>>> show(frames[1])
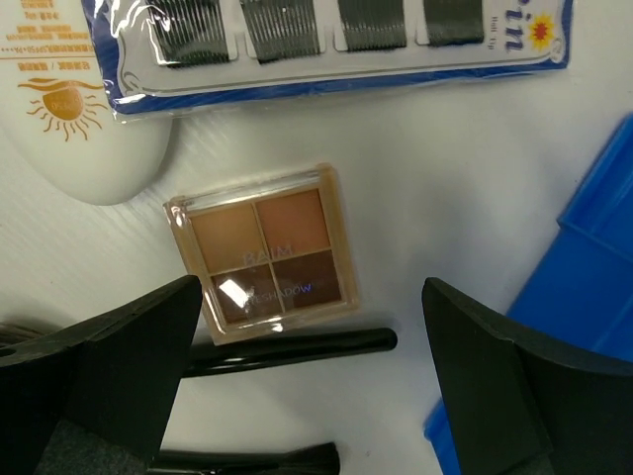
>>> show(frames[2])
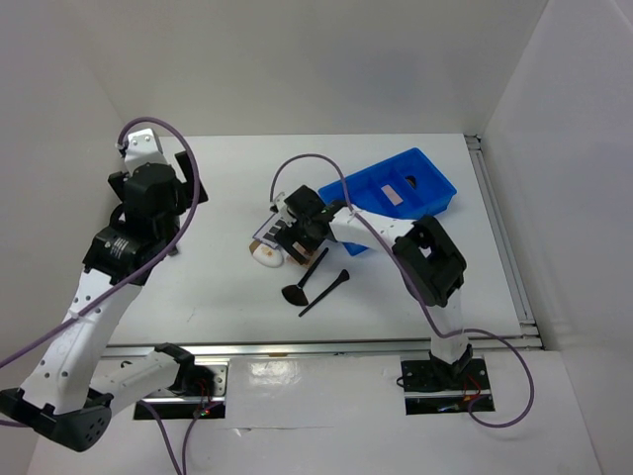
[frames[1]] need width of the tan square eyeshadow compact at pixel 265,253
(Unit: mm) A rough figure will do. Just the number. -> 68
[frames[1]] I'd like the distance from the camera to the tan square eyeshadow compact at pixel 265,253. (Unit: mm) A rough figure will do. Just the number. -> 164
